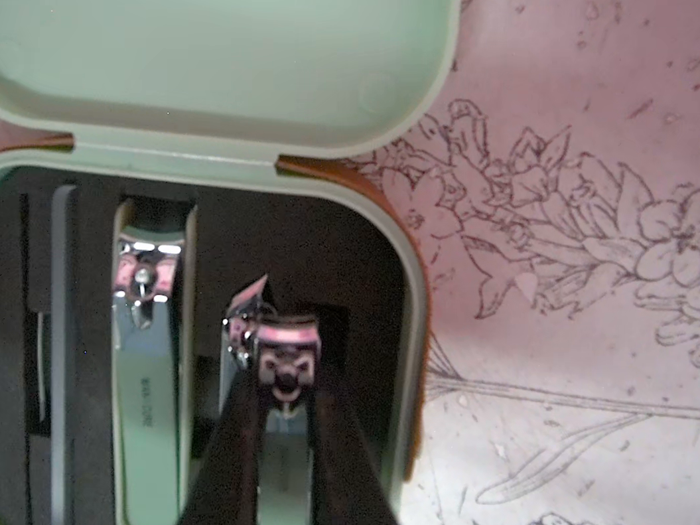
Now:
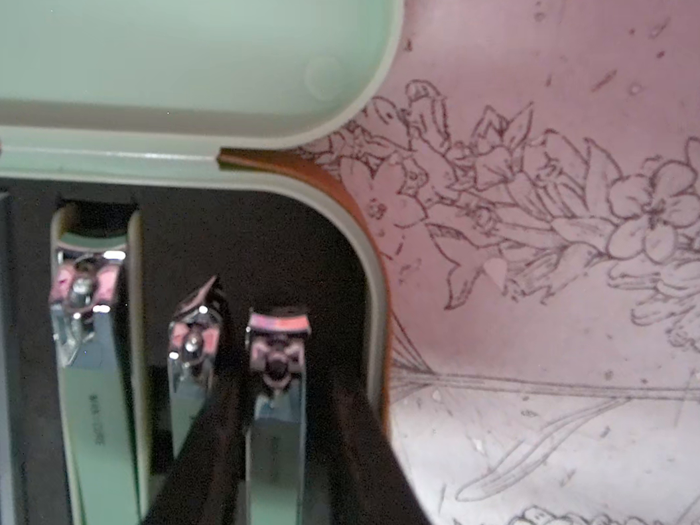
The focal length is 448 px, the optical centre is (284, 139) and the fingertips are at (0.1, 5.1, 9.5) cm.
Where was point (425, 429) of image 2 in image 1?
[450, 432]
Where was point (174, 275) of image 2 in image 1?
[226, 271]
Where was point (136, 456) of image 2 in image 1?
[179, 440]
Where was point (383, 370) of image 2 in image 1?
[420, 373]
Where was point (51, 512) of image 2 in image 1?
[95, 487]
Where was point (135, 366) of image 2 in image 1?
[184, 355]
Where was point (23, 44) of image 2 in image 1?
[94, 47]
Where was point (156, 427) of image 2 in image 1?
[198, 413]
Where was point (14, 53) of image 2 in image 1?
[85, 56]
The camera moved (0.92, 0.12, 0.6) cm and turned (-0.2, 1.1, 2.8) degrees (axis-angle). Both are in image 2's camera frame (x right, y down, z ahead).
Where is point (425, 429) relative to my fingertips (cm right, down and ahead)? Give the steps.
Same point in image 1: (450, 432)
Lens distortion: small
Without the rotation = (450, 432) rotated by (0.2, -1.1, -2.8) degrees = (454, 420)
Shift in x = 454 - 425 = 29 px
Pixels from centre = 454 - 284 = 170 px
Depth = (focal length · move right - pixels from centre · move ahead) / shift = (448 · 0.92 - 170 · 0.6) / 29 = (412.16 - 102) / 29 = 310.16 / 29 = 10.7 cm
Right of the camera ≈ 3.4 cm
Down from the camera ≈ 6.5 cm
Offset = (right, down, depth) - fingertips = (3.4, 6.5, 10.7) - (0.1, 5.1, 9.5) = (3.3, 1.4, 1.2) cm
Between the fingers? maybe
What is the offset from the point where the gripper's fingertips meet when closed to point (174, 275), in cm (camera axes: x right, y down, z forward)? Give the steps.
Same point in image 1: (226, 271)
Lens distortion: small
Without the rotation = (226, 271) rotated by (0.2, -1.1, -2.8) degrees = (224, 273)
Shift in x = 224 - 174 = 50 px
Pixels from centre = 224 - 284 = -60 px
Depth = (focal length · move right - pixels from centre · move ahead) / shift = (448 · 0.92 - (-60) · 0.6) / 50 = (412.16 - (-36)) / 50 = 448.16 / 50 = 9.0 cm
Right of the camera ≈ -2.2 cm
Down from the camera ≈ 2.5 cm
Offset = (right, down, depth) - fingertips = (-2.2, 2.5, 9.0) - (0.1, 5.1, 9.5) = (-2.3, -2.6, -0.5) cm
Between the fingers? no
